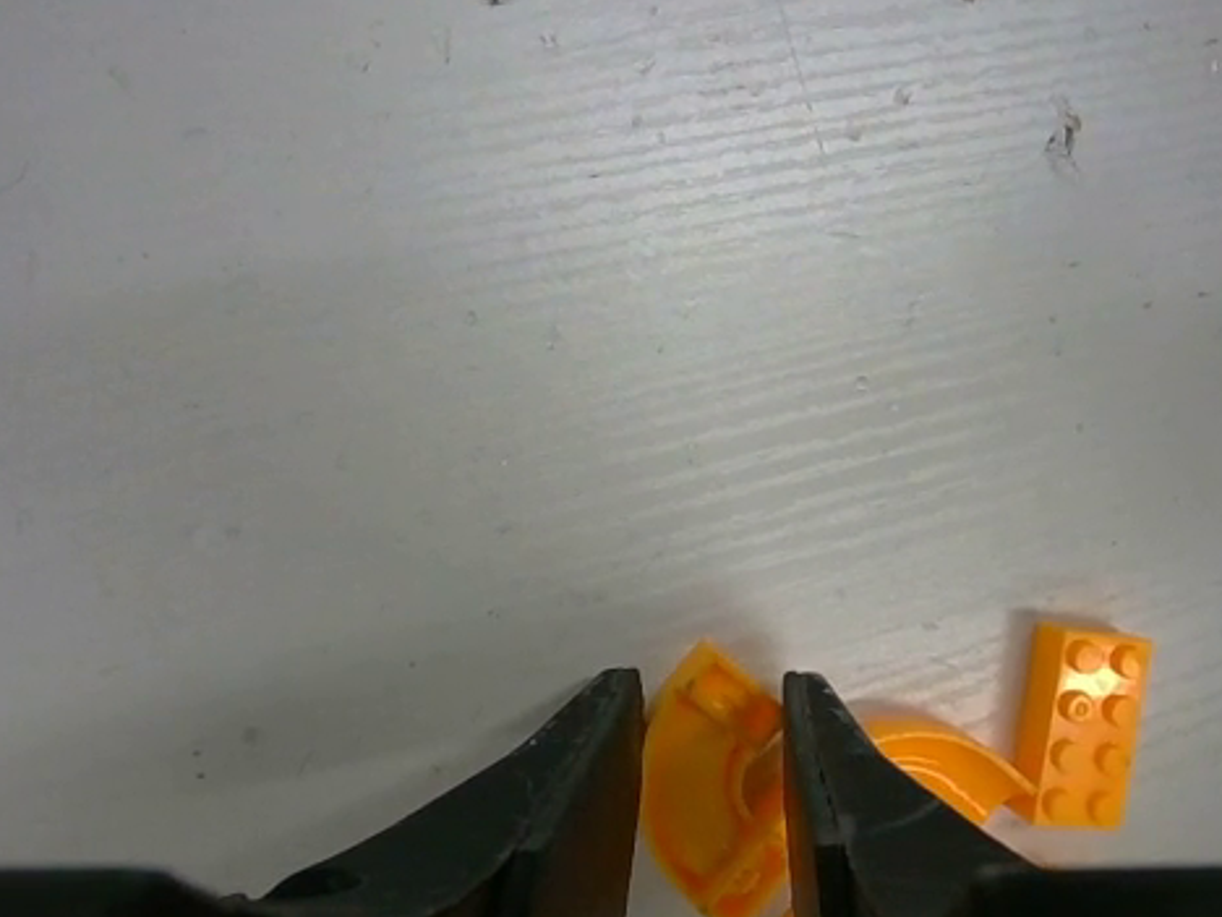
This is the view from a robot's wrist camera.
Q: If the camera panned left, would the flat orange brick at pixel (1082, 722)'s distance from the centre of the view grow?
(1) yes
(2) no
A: 1
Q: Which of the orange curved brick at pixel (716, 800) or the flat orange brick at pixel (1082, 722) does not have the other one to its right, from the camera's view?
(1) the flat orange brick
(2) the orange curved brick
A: 1
